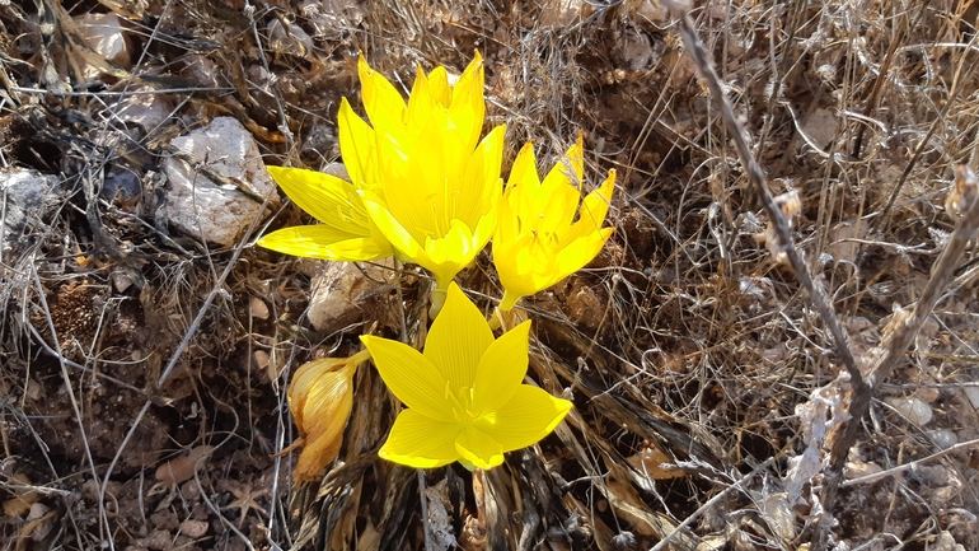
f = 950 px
1. Estimate depth: the flower cluster. Give it in cm. Round it.
I'd say 33 cm.
2. Let me know the depth of the small stone at pixel x=210, y=196. Give it in cm. Round it.
I'd say 38 cm.
3. In this picture, how far from the camera is the yellow petal at pixel x=326, y=243 in cm? Round it.
Looks like 33 cm.
